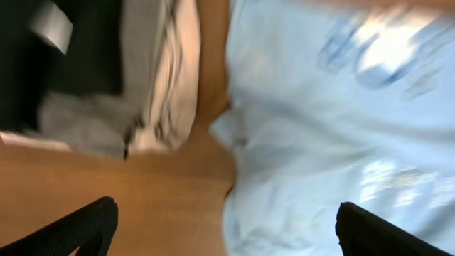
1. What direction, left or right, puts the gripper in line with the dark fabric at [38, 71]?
Left
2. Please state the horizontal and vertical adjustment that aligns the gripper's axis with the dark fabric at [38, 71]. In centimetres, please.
15.9 centimetres left, 3.1 centimetres up
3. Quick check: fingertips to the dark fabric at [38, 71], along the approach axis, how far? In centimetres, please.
12.2 centimetres
